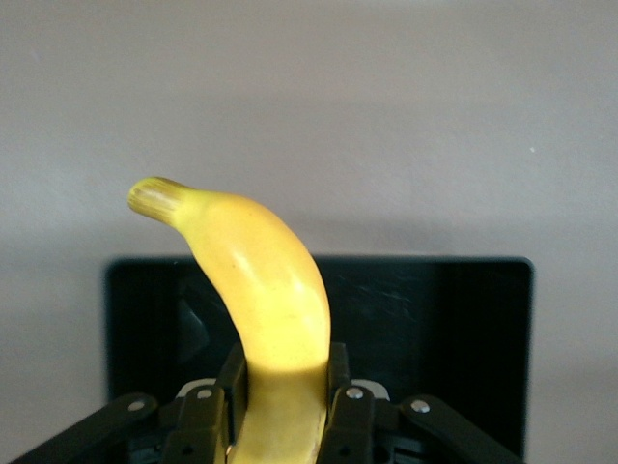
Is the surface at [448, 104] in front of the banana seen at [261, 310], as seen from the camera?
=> No.
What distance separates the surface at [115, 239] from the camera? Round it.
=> About 0.35 meters.
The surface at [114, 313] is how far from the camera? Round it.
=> About 0.26 meters.
